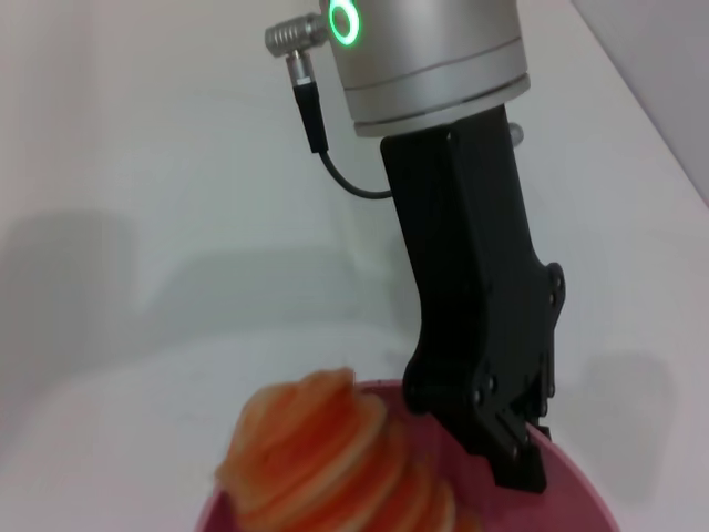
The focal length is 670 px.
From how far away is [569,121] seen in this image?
584 mm

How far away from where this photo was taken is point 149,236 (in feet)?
1.423

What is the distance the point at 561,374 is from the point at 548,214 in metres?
0.138

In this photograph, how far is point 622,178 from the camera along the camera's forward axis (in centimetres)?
55.0

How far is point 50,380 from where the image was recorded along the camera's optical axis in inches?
14.41

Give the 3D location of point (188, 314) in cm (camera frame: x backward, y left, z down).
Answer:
(-40.4, 10.4, 2.8)

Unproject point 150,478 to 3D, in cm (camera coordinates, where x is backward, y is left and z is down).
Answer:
(-34.3, 10.7, 10.7)

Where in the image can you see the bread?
(332, 454)

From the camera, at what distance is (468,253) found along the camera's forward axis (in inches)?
8.93

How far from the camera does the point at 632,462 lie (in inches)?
15.68

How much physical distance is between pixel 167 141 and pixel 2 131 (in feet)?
0.357

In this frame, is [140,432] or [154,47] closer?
[140,432]

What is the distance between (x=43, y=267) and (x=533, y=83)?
433 mm

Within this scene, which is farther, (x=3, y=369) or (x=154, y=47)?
(x=154, y=47)

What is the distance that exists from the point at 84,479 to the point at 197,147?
0.244 metres

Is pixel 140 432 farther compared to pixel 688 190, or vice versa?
pixel 688 190

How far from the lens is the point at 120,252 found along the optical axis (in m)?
0.423

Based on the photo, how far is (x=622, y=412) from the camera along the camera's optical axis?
16.45 inches
